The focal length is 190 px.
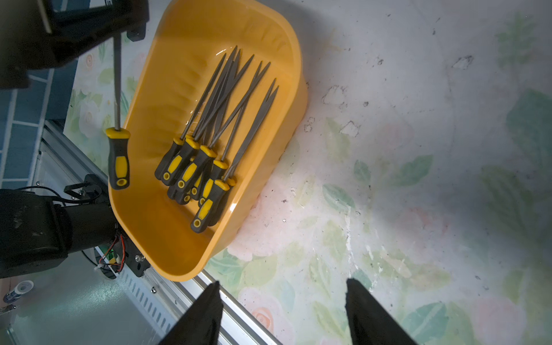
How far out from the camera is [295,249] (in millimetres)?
210

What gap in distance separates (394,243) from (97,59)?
516mm

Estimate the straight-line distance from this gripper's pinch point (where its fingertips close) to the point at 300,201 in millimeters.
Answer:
118

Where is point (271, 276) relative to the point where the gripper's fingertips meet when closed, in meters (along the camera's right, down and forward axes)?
(-0.006, 0.055, 0.126)

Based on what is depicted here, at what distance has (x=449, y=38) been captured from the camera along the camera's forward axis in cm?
15.9

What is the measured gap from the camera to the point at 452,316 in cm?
16.1

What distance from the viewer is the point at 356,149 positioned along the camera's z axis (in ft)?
0.610

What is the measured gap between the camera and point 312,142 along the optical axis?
201 millimetres

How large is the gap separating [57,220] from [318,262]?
0.318 m

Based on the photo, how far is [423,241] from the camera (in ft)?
0.550

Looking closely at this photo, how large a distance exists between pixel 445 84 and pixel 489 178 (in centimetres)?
7.7

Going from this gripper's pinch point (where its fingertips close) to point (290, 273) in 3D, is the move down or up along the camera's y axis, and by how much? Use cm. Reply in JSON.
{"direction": "down", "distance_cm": 4.8}

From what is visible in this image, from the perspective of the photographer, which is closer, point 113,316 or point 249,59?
point 249,59

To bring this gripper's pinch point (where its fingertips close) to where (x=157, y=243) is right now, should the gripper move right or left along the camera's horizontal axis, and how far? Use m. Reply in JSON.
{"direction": "left", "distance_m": 0.135}

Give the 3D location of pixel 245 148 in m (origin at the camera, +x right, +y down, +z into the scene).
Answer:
(-0.035, -0.030, 0.220)

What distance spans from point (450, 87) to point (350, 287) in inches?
6.82

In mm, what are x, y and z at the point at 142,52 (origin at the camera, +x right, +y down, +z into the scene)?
(-207, -178, 297)

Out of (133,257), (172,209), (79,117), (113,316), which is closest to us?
(172,209)

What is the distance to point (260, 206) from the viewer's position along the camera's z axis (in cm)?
22.6

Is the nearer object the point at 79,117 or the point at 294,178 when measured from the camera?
the point at 294,178

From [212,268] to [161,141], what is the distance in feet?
0.538

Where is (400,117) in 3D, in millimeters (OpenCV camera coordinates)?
(110, -49, 173)

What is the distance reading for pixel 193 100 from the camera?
0.810 feet

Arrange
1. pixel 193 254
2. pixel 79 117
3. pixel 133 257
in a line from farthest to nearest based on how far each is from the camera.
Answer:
pixel 79 117, pixel 133 257, pixel 193 254

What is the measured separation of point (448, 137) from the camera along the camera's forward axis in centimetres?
16.0

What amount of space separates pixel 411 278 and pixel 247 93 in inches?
9.30
